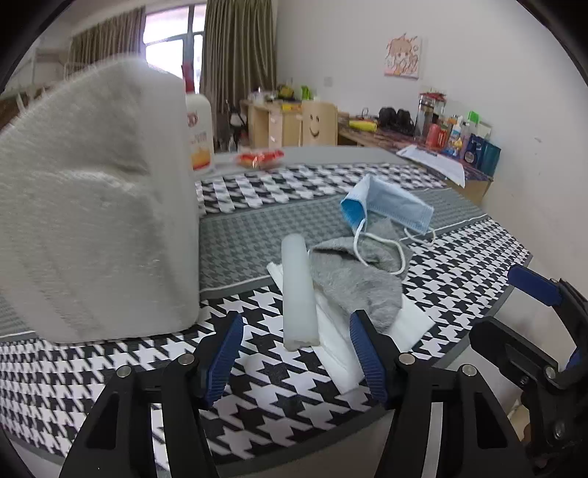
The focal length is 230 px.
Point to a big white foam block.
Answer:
[96, 206]

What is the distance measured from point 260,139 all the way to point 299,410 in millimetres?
2520

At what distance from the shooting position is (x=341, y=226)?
247 millimetres

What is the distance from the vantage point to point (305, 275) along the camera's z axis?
0.17 meters

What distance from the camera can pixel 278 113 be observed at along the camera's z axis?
1442 millimetres

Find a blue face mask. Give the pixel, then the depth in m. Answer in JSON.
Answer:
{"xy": [390, 206], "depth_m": 0.248}

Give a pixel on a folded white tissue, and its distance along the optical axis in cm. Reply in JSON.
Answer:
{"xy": [412, 320], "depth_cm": 14.7}

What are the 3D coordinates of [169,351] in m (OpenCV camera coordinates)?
(-0.086, 0.065, 0.127)

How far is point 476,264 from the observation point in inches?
8.42

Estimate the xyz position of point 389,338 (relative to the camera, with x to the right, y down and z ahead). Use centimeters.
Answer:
(4.1, 3.6, 8.9)

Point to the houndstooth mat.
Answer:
[110,368]

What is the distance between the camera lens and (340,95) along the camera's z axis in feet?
4.99

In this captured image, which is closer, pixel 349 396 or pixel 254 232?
pixel 349 396

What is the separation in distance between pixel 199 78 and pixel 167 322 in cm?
375.8

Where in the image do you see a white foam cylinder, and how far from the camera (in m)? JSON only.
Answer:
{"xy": [298, 291], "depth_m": 0.159}

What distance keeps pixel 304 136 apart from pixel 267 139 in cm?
137.3

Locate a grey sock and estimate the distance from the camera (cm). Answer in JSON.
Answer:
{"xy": [353, 283], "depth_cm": 16.0}

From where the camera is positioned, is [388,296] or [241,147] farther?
[241,147]

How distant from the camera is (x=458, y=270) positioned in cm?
20.3

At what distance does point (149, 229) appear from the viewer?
0.279ft

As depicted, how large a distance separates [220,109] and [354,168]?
10.703ft

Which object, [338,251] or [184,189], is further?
[338,251]

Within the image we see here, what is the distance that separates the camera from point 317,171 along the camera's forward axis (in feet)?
1.22
